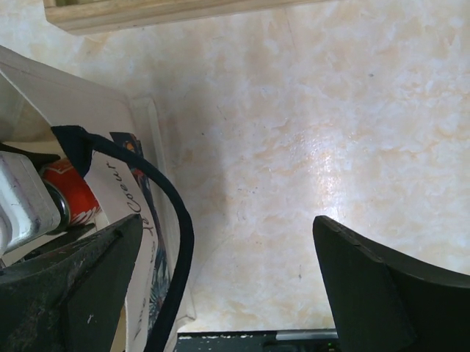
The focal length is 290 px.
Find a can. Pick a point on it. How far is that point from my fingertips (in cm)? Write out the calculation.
Where the fingertips would meet: pixel (227, 217), depth ≈ 14.9 cm
Can: pixel (70, 194), depth ≈ 23.3 cm
Ahead = object depth − fingertip depth = 23.3 − 14.9 = 8.4 cm
Right of the fingertips ≈ -13.1 cm
Down from the fingertips ≈ -0.7 cm
Total distance = √(ahead² + right² + down²) = √(8.4² + (-13.1)² + (-0.7)²) = 15.6 cm
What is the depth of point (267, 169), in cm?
40.2
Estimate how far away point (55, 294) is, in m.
0.076
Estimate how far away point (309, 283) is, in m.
0.417
